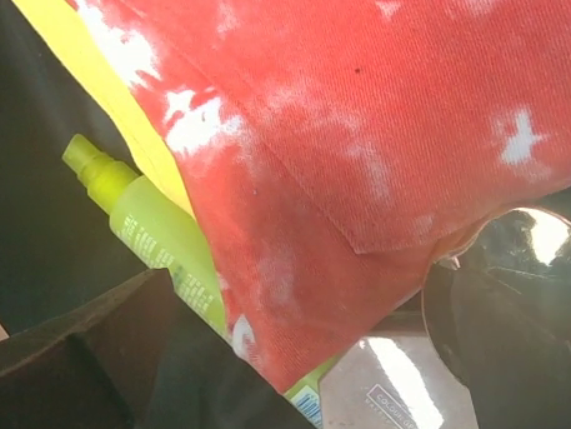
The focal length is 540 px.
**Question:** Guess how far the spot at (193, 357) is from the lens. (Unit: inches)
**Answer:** Approx. 10 in

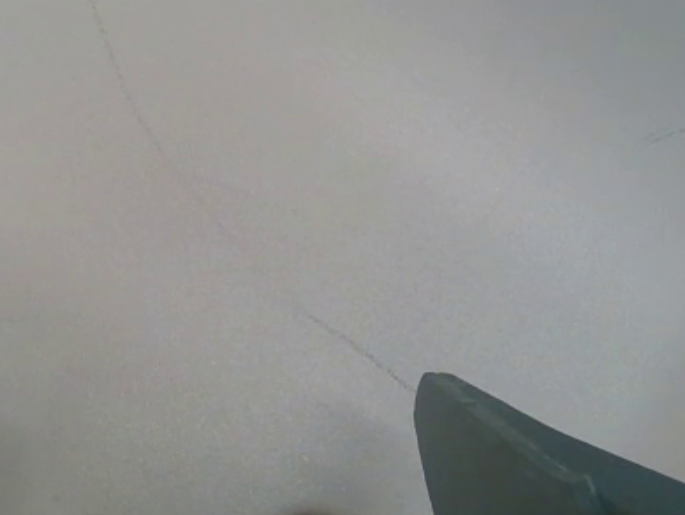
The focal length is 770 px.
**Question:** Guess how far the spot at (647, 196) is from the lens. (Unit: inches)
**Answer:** Approx. 9 in

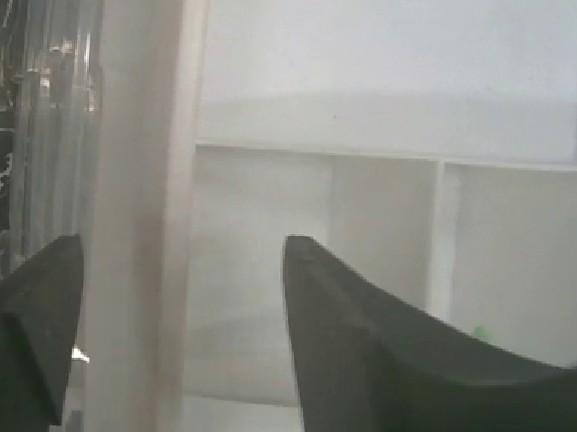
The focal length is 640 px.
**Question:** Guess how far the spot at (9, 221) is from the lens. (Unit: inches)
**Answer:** Approx. 13 in

